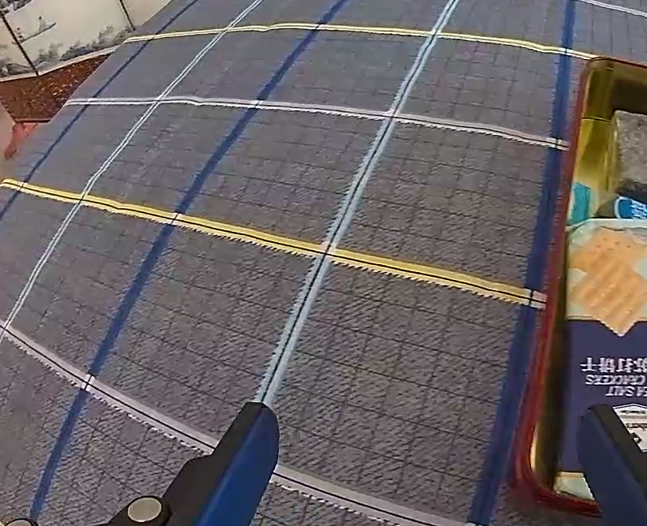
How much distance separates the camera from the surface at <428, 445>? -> The estimated depth of the surface at <428, 445> from the camera is 18 centimetres.
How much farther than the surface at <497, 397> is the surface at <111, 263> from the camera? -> Along the optical axis, the surface at <111, 263> is offset behind the surface at <497, 397> by 10 centimetres.
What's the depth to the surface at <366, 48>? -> The z-distance from the camera to the surface at <366, 48> is 36 centimetres.
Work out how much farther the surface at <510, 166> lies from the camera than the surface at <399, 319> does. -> The front-to-back separation from the surface at <399, 319> back to the surface at <510, 166> is 4 centimetres.
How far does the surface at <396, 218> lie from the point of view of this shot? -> As far as I can tell, the surface at <396, 218> is 25 centimetres from the camera.
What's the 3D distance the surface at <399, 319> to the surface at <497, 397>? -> The surface at <399, 319> and the surface at <497, 397> sit about 6 centimetres from each other.
